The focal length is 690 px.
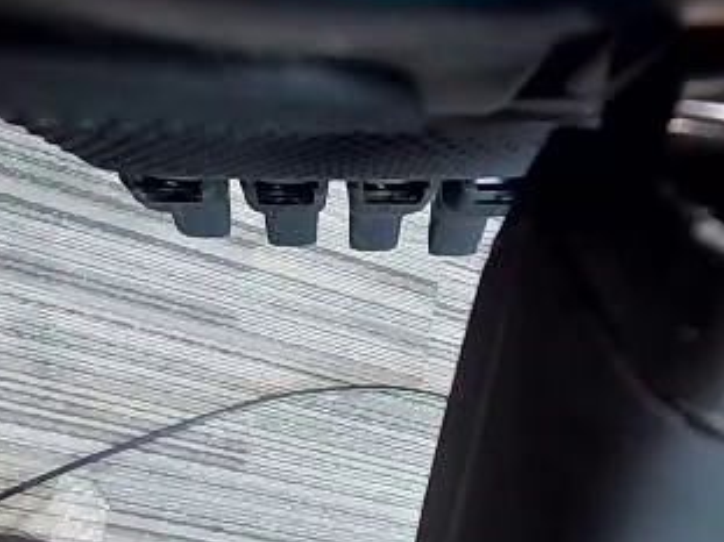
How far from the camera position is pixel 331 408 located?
0.59 metres

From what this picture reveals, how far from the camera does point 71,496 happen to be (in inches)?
20.53

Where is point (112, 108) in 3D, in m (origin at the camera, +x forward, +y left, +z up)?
(0.063, 0.023, 0.015)

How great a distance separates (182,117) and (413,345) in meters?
0.56

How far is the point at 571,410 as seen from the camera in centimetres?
5.0

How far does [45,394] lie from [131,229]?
0.474 feet

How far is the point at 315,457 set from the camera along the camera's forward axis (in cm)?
57.9

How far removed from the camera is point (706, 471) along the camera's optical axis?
0.148 feet

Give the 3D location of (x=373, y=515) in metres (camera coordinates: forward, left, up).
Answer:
(0.587, -0.010, -0.211)

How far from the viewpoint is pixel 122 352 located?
54.4 cm

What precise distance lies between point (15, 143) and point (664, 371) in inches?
22.71

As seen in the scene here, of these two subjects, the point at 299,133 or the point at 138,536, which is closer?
the point at 299,133

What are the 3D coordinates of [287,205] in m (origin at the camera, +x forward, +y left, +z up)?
(0.143, 0.016, 0.013)

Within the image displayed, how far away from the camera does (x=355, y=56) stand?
5.6cm

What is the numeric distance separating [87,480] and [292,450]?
16.2 centimetres

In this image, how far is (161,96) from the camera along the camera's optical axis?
2.40 inches

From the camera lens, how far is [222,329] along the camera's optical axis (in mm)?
568

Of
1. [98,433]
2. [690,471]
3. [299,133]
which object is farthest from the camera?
[98,433]

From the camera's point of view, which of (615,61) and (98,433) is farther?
(98,433)

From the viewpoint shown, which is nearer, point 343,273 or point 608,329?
point 608,329

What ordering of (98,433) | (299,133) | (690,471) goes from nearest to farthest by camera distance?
1. (690,471)
2. (299,133)
3. (98,433)
